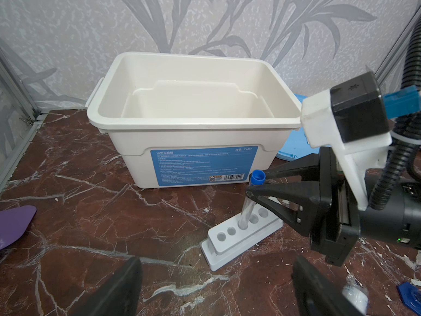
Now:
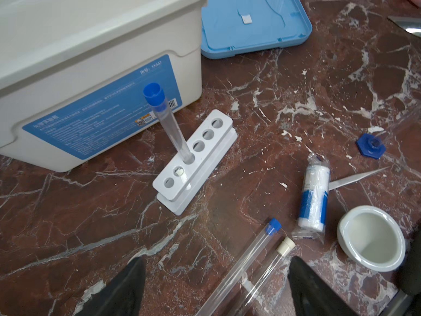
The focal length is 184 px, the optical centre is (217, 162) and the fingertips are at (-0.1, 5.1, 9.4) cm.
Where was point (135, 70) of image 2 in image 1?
[233, 146]
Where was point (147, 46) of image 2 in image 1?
[251, 137]
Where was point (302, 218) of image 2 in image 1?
out of view
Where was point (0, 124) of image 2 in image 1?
[142, 143]
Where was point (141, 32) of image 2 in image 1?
[252, 130]
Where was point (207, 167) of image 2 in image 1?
[251, 239]
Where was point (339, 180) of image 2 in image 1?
out of view
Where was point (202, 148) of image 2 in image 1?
[255, 221]
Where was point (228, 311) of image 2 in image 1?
out of view
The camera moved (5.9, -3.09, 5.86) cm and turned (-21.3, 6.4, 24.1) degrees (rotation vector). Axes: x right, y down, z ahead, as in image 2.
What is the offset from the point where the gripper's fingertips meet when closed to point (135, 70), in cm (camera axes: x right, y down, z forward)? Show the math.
Same point in image 1: (233, 146)
Lens distortion: small
Without the rotation = (233, 146) rotated by (21.3, -6.4, -24.1) degrees = (189, 72)
Parallax in x = 189 - 135 = 54 px
Pixels from centre = 189 - 217 = -28 px
Depth = (focal length * move right - pixels from centre * move ahead) / parallax = (184 * 5.9 - (-28) * 5.86) / 54 = (1085.6 - (-164.08)) / 54 = 1249.68 / 54 = 23.1 cm
Right of the camera ~ -10.3 cm
Down from the camera ~ -10.9 cm
Offset = (right, down, depth) - fingertips = (-10.3, -10.9, 23.1) - (-0.1, 5.1, 9.4) = (-10.2, -16.0, 13.7) cm
Between the fingers? no
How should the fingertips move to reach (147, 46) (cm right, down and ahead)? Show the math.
Same point in image 1: (251, 137)
Lens distortion: small
Without the rotation = (251, 137) rotated by (21.3, -6.4, -24.1) degrees = (203, 53)
Parallax in x = 203 - 147 = 56 px
Pixels from centre = 203 - 217 = -14 px
Depth = (focal length * move right - pixels from centre * move ahead) / parallax = (184 * 5.9 - (-14) * 5.86) / 56 = (1085.6 - (-82.04)) / 56 = 1167.64 / 56 = 20.9 cm
Right of the camera ~ -8.0 cm
Down from the camera ~ -12.4 cm
Offset = (right, down, depth) - fingertips = (-8.0, -12.4, 20.9) - (-0.1, 5.1, 9.4) = (-7.9, -17.5, 11.5) cm
Between the fingers? no
